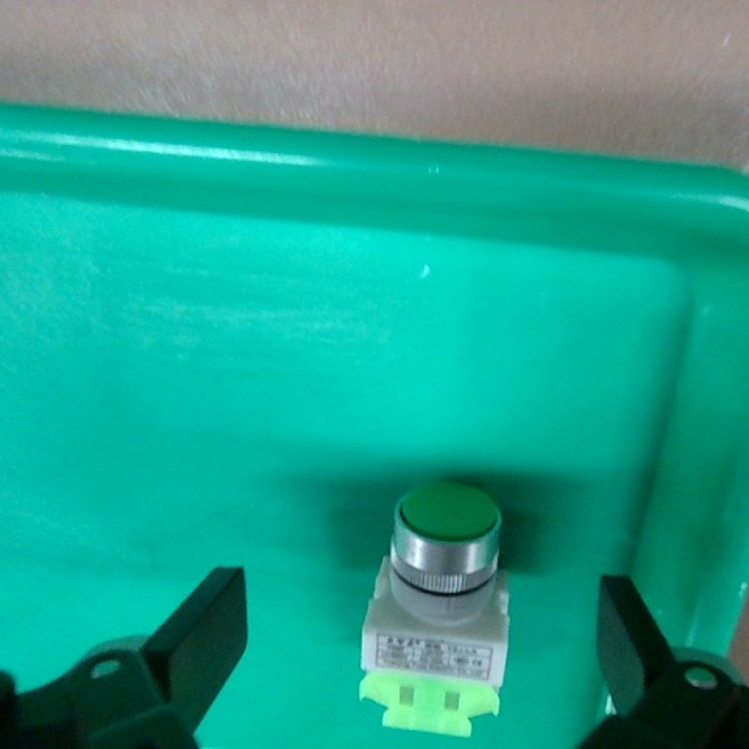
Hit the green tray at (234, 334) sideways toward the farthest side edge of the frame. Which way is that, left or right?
Right
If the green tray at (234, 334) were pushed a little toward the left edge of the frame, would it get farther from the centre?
Yes
